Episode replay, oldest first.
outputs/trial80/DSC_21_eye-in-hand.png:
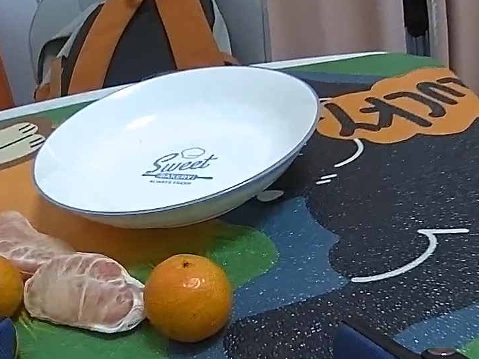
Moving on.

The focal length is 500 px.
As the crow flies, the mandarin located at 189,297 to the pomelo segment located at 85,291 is 65 mm.
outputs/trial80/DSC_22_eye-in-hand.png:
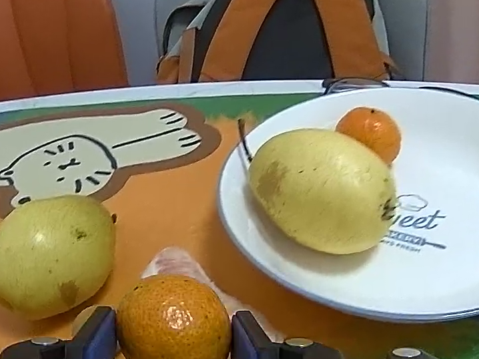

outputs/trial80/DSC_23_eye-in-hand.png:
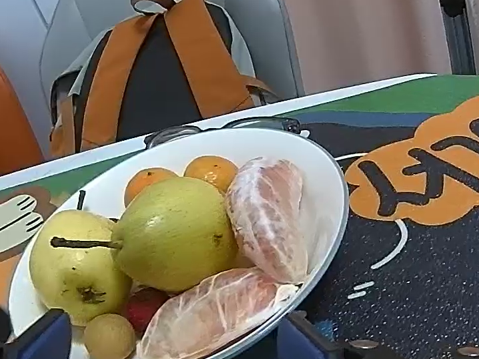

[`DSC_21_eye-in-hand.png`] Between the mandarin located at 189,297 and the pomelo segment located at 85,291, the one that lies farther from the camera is the pomelo segment.
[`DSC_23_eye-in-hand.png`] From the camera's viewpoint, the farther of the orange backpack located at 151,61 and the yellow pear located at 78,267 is the orange backpack.
